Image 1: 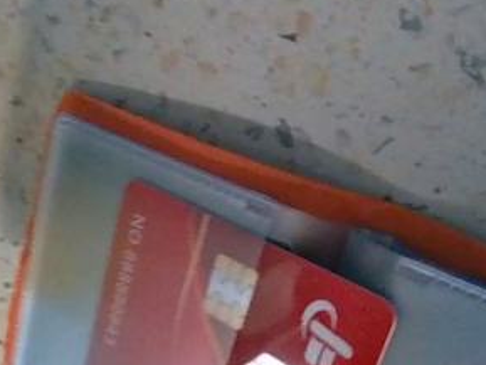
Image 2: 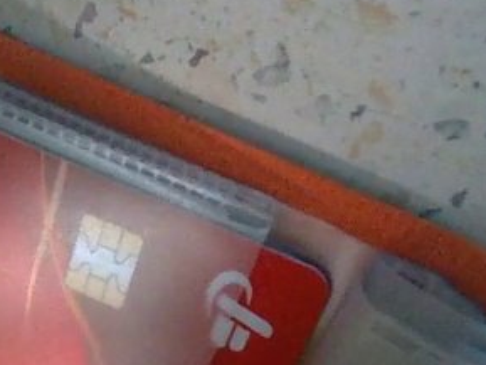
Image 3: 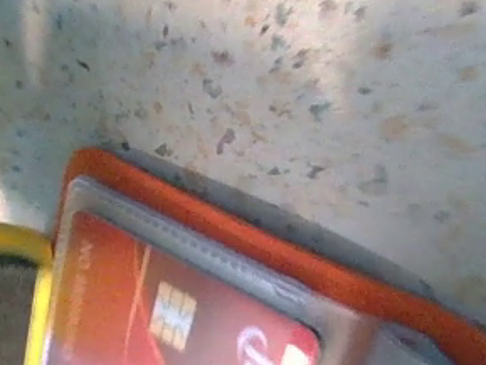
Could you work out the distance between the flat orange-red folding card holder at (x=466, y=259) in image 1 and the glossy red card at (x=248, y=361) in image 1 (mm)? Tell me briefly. Best guess: 38 mm.
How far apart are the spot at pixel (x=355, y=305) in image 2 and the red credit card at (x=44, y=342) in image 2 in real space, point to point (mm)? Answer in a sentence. I get 42 mm.
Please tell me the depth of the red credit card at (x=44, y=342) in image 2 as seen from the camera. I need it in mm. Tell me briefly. 86 mm, roughly.
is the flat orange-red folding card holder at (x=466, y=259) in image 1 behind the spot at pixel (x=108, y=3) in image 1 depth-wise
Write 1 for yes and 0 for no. 0
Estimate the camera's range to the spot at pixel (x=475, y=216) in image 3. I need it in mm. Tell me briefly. Approximately 97 mm.
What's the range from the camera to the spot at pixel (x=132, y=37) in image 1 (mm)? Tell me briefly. 131 mm from the camera.
